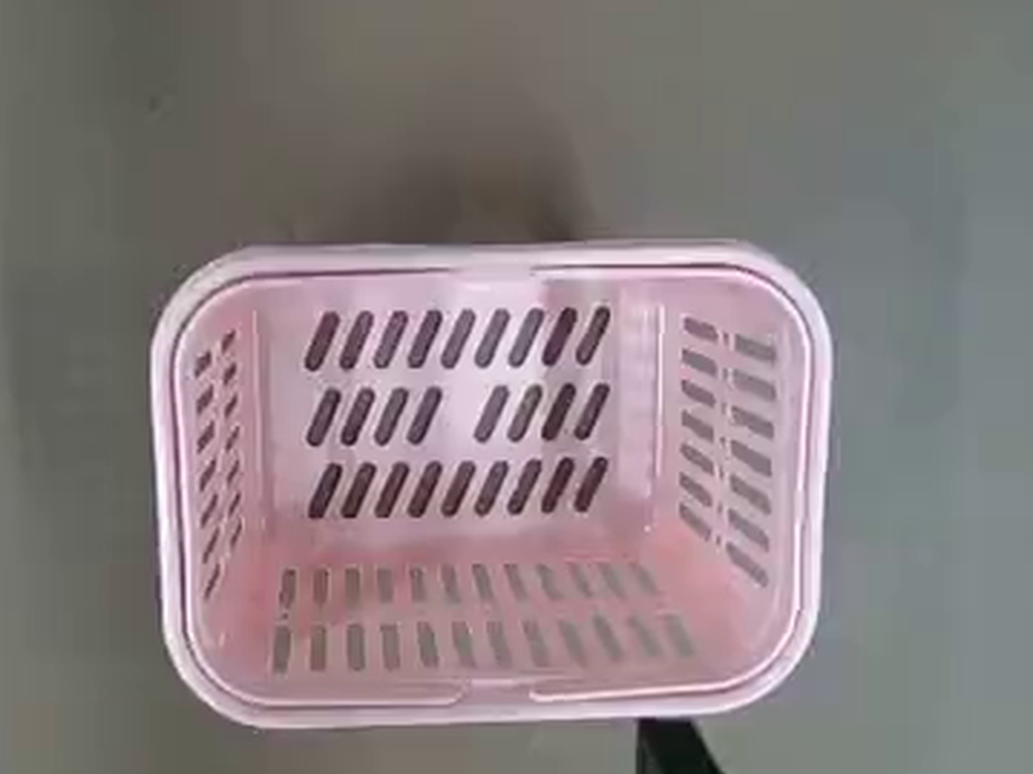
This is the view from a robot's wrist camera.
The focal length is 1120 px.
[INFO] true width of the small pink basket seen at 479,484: 27.4 cm.
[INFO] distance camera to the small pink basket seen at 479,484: 61.0 cm.
